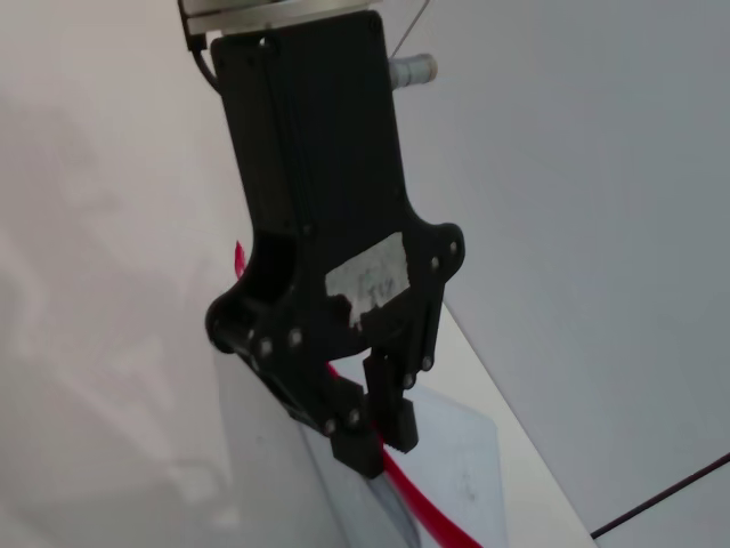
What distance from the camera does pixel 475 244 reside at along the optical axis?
0.51m

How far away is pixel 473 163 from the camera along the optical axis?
508 mm

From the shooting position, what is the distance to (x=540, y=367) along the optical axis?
47.8 centimetres

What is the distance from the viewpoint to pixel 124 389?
1.139 feet

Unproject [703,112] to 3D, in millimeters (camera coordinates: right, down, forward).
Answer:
(187, -92, 395)

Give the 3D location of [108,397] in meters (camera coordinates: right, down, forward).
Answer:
(-0.129, 0.060, 0.340)

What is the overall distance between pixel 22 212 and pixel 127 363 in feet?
0.35

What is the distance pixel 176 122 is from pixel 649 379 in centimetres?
36.7

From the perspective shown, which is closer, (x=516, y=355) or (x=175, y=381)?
(x=175, y=381)

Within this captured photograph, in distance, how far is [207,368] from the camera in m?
0.38

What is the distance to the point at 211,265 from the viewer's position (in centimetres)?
43.3

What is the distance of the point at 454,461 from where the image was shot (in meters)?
0.43

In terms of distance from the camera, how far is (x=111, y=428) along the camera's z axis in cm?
33.0

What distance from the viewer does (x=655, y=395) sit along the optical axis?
0.42 metres

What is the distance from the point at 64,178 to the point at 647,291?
357 mm

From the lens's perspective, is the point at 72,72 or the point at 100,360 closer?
the point at 100,360

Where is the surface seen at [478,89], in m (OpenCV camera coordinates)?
(0.077, -0.135, 0.502)

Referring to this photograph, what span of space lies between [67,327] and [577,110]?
32.9 cm

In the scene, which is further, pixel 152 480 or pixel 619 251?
pixel 619 251

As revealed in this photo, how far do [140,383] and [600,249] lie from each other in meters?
0.28

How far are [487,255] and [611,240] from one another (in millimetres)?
96
